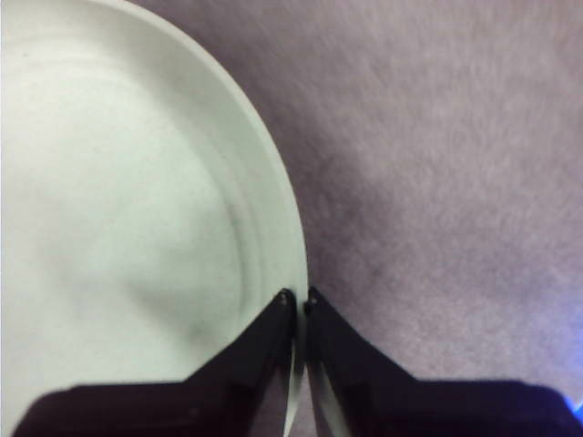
The depth of the spot at (349, 126) is 16 centimeters.
Looking through the camera, the spot at (537, 283) is about 15 centimeters away.
distance from the spot at (178, 254) to the spot at (129, 188) is roughly 3 centimeters
Between the spot at (516, 246) and the spot at (58, 66), the distance is 18 centimeters.
The spot at (516, 246) is at a depth of 16 centimeters.
In this image, the depth of the spot at (70, 83) is roughly 16 centimeters.
